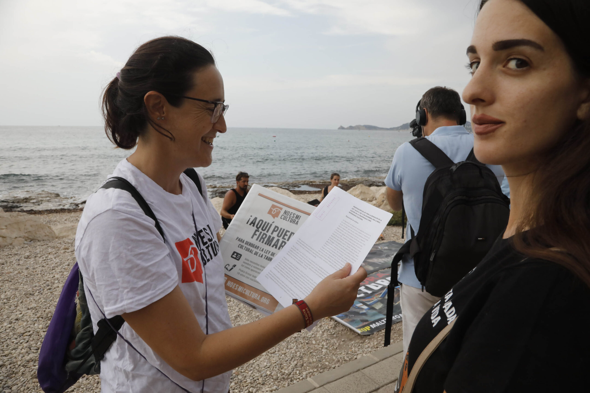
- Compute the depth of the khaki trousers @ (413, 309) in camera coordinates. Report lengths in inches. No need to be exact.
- 55 in.
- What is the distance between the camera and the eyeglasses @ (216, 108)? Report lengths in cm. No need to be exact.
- 89 cm.
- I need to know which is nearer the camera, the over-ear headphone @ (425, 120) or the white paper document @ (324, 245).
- The white paper document.
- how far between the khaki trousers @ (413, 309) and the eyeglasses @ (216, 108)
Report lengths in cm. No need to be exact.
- 95 cm.
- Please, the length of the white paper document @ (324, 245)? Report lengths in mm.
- 299 mm.
